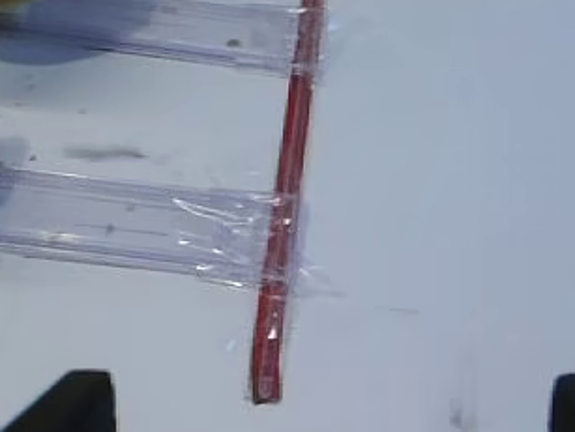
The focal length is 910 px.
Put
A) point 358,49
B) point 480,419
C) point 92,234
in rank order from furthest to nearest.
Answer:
point 358,49, point 92,234, point 480,419

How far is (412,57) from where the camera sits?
416 millimetres

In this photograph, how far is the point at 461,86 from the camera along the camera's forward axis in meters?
0.407

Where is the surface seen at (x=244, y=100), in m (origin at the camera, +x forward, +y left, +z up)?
(0.396, 0.019, 0.050)

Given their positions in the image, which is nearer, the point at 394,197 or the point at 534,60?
the point at 394,197

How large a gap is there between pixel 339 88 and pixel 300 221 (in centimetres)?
7.4

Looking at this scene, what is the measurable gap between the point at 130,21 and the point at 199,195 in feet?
0.337

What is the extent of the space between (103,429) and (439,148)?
292mm

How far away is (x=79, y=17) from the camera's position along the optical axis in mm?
417

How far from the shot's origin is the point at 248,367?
0.326 metres

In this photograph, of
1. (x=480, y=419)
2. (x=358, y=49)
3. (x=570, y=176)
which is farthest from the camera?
(x=358, y=49)

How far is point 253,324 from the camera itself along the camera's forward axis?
33.5 centimetres

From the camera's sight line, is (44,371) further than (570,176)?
No

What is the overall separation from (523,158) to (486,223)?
0.040 m

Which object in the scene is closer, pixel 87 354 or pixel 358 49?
pixel 87 354

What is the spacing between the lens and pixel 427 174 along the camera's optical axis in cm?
37.8

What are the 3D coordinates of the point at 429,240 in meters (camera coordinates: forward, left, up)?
(0.360, -0.056, -0.010)

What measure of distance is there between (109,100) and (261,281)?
109mm

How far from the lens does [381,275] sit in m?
0.349

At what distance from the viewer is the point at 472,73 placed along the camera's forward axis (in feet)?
1.352

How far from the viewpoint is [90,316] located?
33.3cm

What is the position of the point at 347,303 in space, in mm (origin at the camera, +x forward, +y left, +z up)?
(342, -22, -33)

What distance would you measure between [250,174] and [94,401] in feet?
0.878
